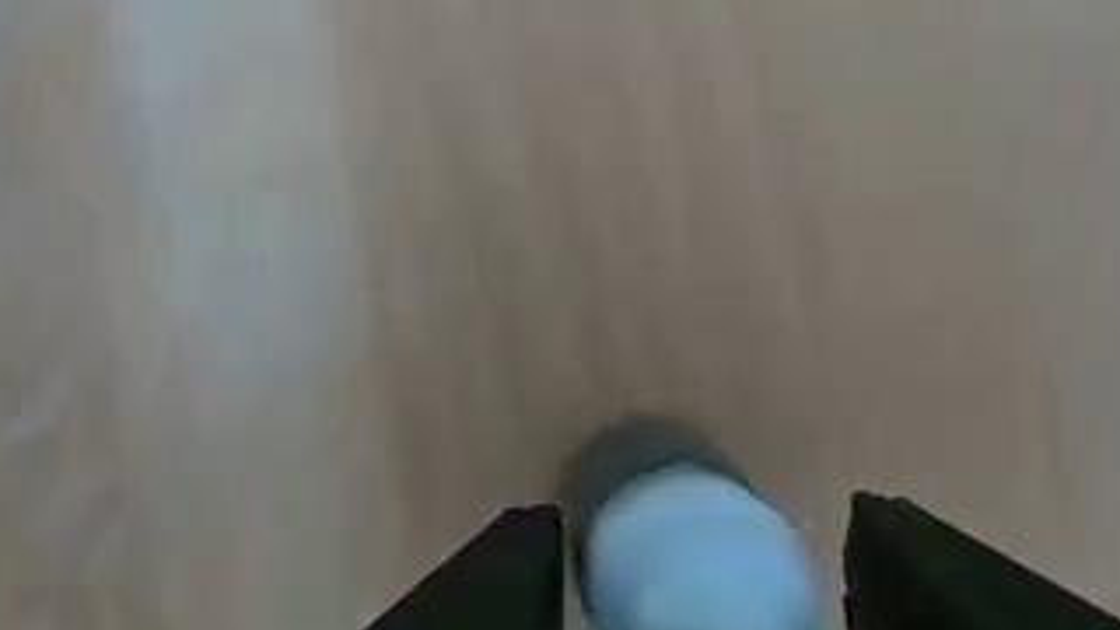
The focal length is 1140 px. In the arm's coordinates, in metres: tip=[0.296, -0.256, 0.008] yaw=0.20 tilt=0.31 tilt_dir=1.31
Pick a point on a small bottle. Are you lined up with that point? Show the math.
Small bottle: pixel (694, 586)
Where the gripper would land: (695, 527)
Gap right in the image ≈ -0.003 m
Gap up in the image ≈ -0.003 m
Image right, in the arm's axes = (cos(yaw), sin(yaw)) = (cos(0.20), sin(0.20)) = (0.980, 0.199)
Image up, in the arm's axes = (-sin(yaw), cos(yaw)) = (-0.199, 0.980)
Move = gap right * image right + gap up * image up = -0.003 * (0.980, 0.199) + (-0.003) * (-0.199, 0.980) = (-0.002, -0.004) m
Target = tip + move = (0.296, -0.256) + (-0.002, -0.004) = (0.294, -0.260) m
Length of the move = sqrt((-0.002)^2 + (-0.004)^2) = 0.004 m
Lined up (within 0.02 m)? 0.004 < 0.02, so yes
